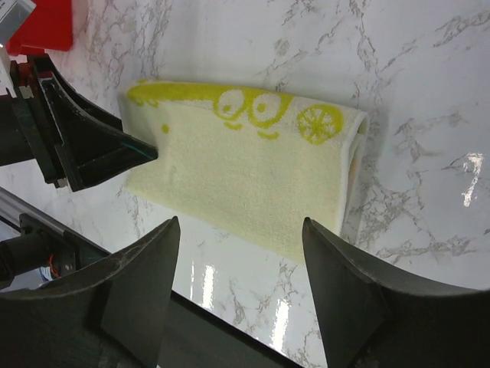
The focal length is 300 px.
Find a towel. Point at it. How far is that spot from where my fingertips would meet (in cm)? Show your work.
Where the fingertips would meet: at (239, 226), depth ≈ 14.9 cm
Towel: at (253, 161), depth ≈ 25.1 cm
Forward = object depth - fingertip depth = 25.1 - 14.9 = 10.2 cm
Right of the fingertips ≈ 1.0 cm
Down from the fingertips ≈ -4.0 cm
Straight-line distance = √(forward² + right² + down²) = √(10.2² + 1.0² + (-4.0)²) = 11.0 cm
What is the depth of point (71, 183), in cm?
25.8
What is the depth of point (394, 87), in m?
0.201
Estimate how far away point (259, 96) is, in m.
0.234
